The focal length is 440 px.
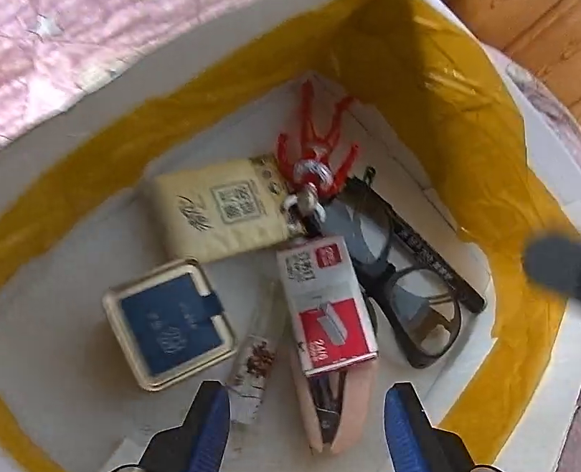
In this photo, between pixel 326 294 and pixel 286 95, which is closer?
pixel 326 294

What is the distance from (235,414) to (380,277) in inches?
4.62

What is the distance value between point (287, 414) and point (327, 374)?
3.8cm

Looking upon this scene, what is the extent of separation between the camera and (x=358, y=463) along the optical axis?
0.769ft

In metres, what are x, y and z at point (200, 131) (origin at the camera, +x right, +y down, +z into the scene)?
(-0.052, -0.061, 0.246)

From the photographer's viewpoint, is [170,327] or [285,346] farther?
[285,346]

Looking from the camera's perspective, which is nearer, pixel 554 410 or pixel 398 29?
pixel 554 410

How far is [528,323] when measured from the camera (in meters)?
0.243

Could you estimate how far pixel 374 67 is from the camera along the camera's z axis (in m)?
0.288

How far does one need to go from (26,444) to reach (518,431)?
22.3 centimetres

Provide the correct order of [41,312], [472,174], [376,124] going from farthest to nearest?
[376,124], [472,174], [41,312]

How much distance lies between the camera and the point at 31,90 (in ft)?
0.774

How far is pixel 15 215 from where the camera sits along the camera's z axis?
142 mm

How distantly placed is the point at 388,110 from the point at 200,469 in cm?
27.9

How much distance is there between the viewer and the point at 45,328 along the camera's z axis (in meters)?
0.197

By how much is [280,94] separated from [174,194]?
115 millimetres

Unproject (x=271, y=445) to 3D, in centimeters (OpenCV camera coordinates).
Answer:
(-1.1, 11.3, 22.0)

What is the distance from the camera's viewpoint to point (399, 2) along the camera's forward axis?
0.241m

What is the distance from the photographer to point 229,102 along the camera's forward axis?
0.795 feet

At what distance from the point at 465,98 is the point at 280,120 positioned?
122 millimetres

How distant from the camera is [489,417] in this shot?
0.201 meters

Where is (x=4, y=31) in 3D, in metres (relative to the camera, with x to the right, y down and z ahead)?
(-0.201, -0.150, 0.239)

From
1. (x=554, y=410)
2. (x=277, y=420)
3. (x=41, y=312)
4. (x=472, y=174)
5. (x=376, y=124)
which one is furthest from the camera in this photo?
(x=376, y=124)
